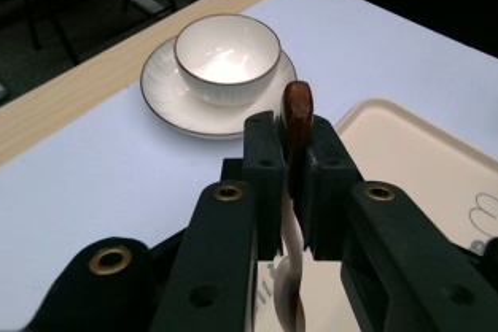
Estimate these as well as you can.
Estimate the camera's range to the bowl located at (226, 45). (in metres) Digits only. 0.410
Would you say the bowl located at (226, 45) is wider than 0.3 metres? No
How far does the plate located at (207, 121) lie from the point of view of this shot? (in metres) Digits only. 0.393
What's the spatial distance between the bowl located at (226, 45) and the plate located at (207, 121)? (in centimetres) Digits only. 9.5
